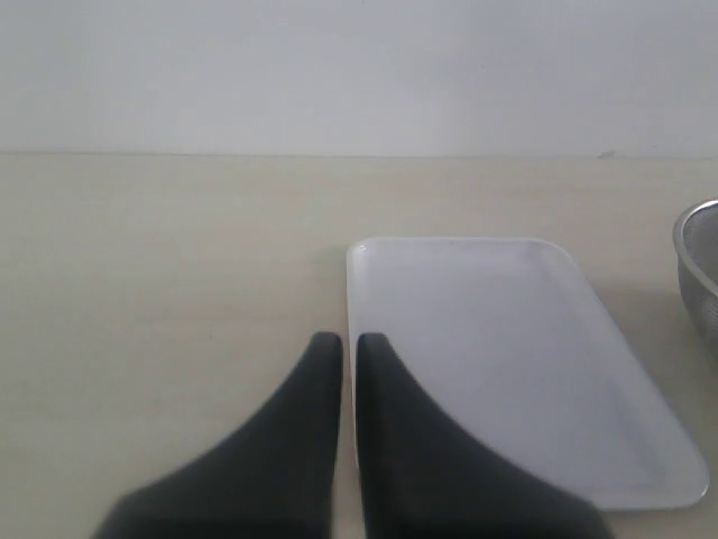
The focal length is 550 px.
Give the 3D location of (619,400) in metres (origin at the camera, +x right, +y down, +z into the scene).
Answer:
(0.166, 0.098, 0.353)

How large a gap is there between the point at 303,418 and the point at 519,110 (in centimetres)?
61.3

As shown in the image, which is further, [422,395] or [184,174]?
[184,174]

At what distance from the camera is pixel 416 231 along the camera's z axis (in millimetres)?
513

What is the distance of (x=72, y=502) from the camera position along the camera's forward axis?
28.5cm

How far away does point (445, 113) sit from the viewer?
0.627 metres

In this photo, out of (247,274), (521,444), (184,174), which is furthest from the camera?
(184,174)

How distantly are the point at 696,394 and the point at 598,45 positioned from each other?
0.393 metres

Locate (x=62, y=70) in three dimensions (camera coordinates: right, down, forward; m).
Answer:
(-0.299, -0.177, 0.566)

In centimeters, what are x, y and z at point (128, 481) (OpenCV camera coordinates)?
(-12.1, 12.6, 29.6)

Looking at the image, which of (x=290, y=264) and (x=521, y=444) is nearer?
(x=521, y=444)

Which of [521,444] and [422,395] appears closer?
[422,395]

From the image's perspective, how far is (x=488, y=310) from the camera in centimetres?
42.4

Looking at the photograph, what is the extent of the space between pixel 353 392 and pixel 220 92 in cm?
54.5

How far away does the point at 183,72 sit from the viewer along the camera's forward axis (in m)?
0.576

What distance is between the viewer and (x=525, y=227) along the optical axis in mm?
528

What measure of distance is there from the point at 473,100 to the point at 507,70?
0.152 ft

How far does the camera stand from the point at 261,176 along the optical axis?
0.599 meters

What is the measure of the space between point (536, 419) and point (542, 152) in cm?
40.8

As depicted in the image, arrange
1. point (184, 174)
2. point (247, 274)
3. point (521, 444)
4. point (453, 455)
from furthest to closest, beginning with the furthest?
point (184, 174)
point (247, 274)
point (521, 444)
point (453, 455)

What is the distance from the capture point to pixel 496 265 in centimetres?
47.4

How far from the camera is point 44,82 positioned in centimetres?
57.1

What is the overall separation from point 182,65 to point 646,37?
491 mm
